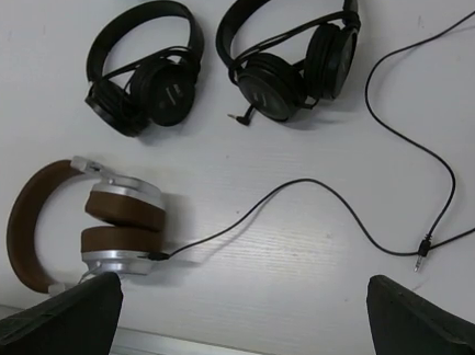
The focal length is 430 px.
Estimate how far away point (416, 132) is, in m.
0.40
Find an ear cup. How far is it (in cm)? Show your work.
Location: (119, 209)
Edges: (86, 205), (165, 217)
Apparent span = sqrt((165 - 86)^2 + (217 - 205)^2) = 80 px
Real span: about 8.0 cm
Distance = focal length * real span / apparent span = 430 * 8.0 / 80 = 43.0 cm
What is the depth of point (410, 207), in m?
0.39
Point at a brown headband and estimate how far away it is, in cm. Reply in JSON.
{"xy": [49, 176], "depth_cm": 51.2}
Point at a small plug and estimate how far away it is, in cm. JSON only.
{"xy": [426, 244], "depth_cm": 37.5}
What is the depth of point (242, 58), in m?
0.41
